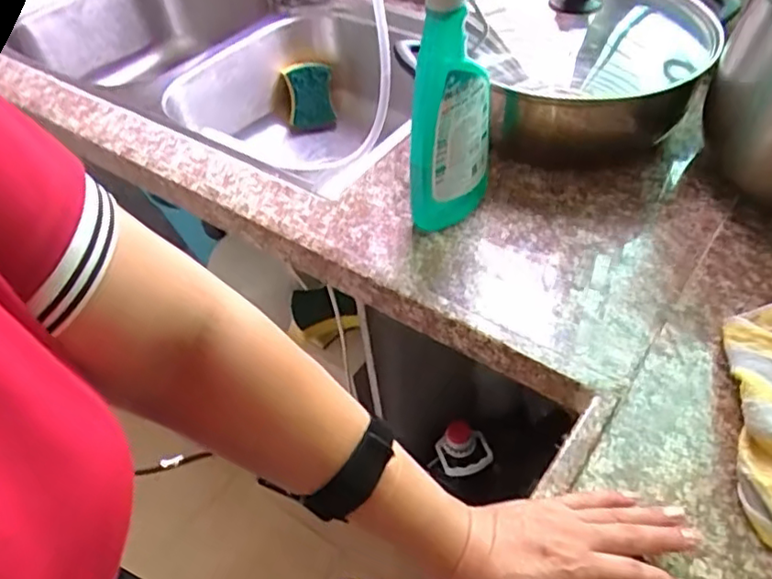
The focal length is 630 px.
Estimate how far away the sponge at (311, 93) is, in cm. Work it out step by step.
Edges: (304, 62), (315, 132)
Real size ~ 11.1 cm
Apparent size = sqrt((315 - 304)**2 + (132 - 62)**2) = 71 px
Depth = focal length * real size / apparent size = 630 * 11.1 / 71 = 98.5 cm
